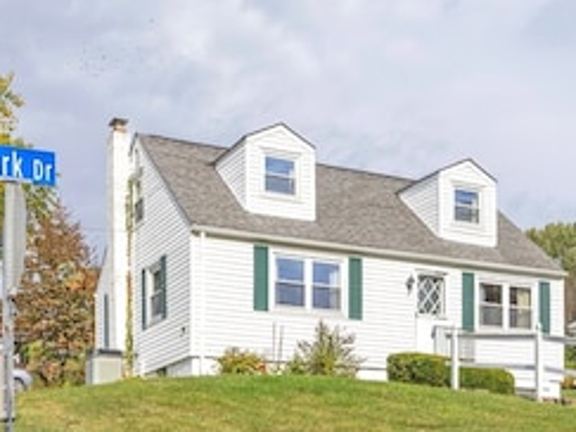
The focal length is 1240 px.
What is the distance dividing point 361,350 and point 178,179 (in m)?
5.65

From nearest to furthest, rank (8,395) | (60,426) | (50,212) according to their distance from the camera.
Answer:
(8,395)
(60,426)
(50,212)

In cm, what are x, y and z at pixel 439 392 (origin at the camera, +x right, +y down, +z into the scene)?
(250, 290, 2034)

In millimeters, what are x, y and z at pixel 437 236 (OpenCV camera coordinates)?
(3668, 495, 30218)

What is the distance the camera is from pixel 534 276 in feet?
101

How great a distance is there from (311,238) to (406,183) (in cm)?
555

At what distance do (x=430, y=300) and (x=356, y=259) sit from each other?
2.36 meters

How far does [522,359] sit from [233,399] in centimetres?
1262

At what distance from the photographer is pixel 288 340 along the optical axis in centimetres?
2727

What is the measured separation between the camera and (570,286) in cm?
7438

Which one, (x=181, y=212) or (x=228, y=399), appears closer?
(x=228, y=399)

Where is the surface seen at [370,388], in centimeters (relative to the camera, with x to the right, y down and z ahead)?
(137, 282, 2038)

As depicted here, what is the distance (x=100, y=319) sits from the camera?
32960 mm

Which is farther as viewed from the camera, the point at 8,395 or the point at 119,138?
the point at 119,138

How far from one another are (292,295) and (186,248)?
268cm

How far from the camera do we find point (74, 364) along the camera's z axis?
118 feet

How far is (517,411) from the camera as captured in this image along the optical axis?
1857 centimetres

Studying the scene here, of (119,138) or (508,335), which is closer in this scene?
(508,335)

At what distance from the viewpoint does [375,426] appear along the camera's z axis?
623 inches

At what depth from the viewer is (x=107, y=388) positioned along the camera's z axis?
20655 millimetres

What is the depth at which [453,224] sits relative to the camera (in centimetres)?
3053

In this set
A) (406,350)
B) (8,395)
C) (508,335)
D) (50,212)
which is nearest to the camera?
(8,395)

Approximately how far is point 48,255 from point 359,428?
91.8 feet
